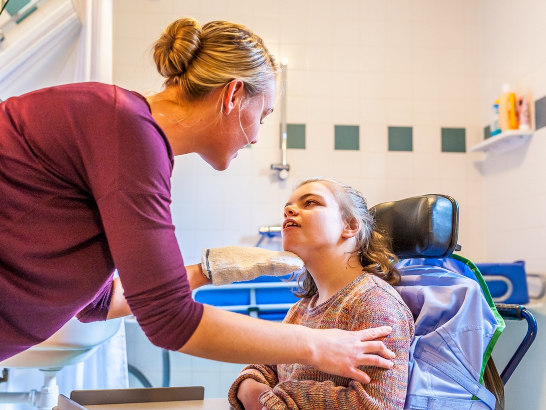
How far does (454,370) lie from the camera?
4.25 ft

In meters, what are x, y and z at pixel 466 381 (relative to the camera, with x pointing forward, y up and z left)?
(1.30, -0.41, -0.45)

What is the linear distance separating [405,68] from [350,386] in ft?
8.99

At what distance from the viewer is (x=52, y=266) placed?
2.99ft

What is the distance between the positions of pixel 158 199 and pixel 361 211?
96 cm

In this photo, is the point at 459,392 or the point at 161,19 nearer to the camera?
the point at 459,392

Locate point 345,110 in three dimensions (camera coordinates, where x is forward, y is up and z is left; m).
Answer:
(3.45, 0.59, -0.45)

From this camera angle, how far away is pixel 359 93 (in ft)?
11.4

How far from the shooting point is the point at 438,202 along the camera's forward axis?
4.89ft

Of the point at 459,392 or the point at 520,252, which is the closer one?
the point at 459,392

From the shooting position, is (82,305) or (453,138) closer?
(82,305)

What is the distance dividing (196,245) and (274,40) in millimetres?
1357

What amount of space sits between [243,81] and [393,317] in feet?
2.09

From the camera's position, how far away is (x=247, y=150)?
3370 mm

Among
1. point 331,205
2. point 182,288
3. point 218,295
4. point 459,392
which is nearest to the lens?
point 182,288

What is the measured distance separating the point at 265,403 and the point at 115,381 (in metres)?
1.55

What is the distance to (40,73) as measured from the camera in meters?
2.26

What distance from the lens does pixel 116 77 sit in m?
3.35

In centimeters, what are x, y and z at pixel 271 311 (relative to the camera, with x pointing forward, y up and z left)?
(299, -57, 1)

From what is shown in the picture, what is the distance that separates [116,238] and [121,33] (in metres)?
2.86

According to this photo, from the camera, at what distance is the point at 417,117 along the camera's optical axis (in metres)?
3.50

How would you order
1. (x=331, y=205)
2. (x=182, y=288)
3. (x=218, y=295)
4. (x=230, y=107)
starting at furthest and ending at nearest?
(x=218, y=295) → (x=331, y=205) → (x=230, y=107) → (x=182, y=288)

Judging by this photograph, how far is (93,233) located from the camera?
932mm
